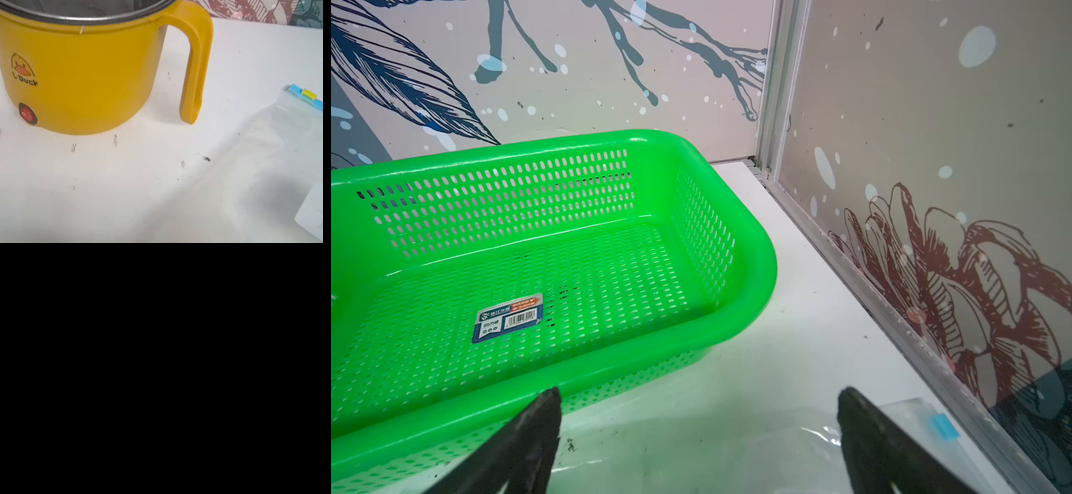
| the point at 63,95 distance from viewpoint | 8.6 inches |
| depth of the point at 2,23 | 7.1 inches |
| less depth (the point at 85,101 vs the point at 222,2) | the point at 85,101 |
